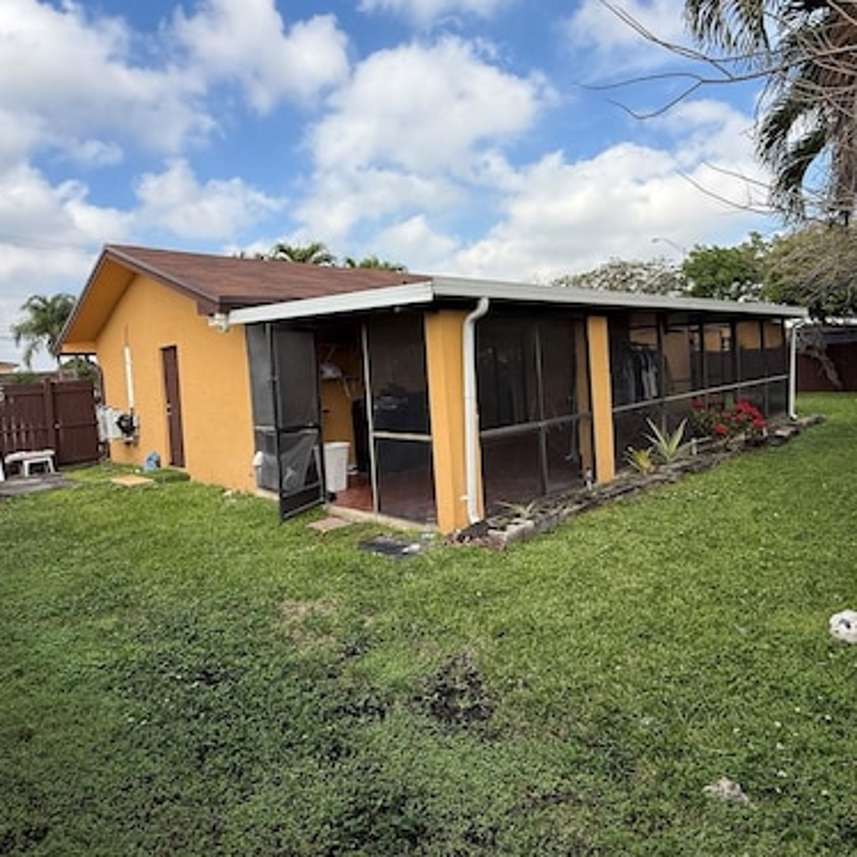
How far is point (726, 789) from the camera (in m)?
2.660
